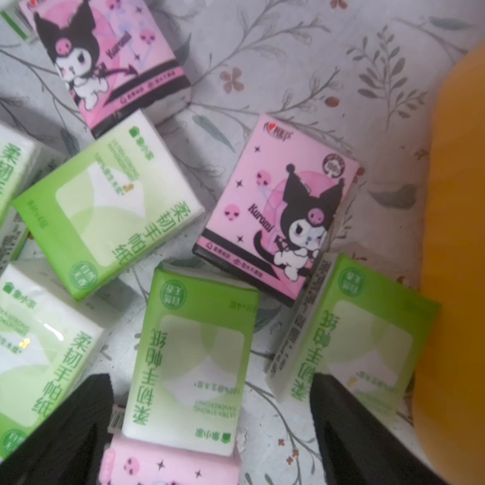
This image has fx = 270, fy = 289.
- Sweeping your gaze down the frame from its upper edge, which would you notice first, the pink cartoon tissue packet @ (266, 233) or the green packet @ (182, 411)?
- The pink cartoon tissue packet.
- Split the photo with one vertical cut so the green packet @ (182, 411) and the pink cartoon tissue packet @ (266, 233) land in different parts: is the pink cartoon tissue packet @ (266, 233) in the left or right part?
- Right.
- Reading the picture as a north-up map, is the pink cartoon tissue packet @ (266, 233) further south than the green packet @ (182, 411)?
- No.
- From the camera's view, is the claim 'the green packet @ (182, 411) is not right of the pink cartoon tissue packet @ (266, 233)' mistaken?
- No.
